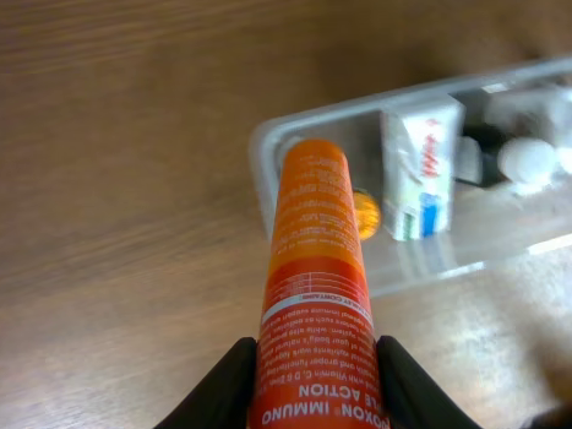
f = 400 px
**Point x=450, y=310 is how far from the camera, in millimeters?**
395 mm.

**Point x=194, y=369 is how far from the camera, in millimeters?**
386 mm.

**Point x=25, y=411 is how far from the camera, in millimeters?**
382 mm.

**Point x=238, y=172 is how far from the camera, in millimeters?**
354 mm.

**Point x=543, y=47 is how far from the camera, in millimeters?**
348 mm.

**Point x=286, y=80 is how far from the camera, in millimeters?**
342 mm.

